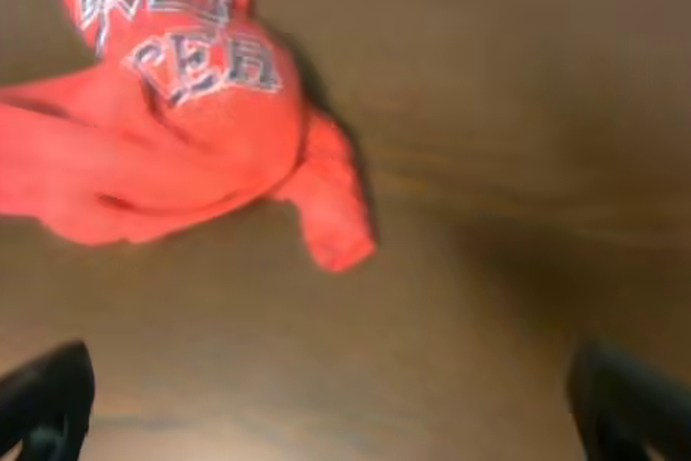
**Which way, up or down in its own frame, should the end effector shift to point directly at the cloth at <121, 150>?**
down

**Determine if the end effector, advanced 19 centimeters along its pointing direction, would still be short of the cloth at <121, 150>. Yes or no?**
yes

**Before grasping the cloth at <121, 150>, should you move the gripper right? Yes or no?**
no

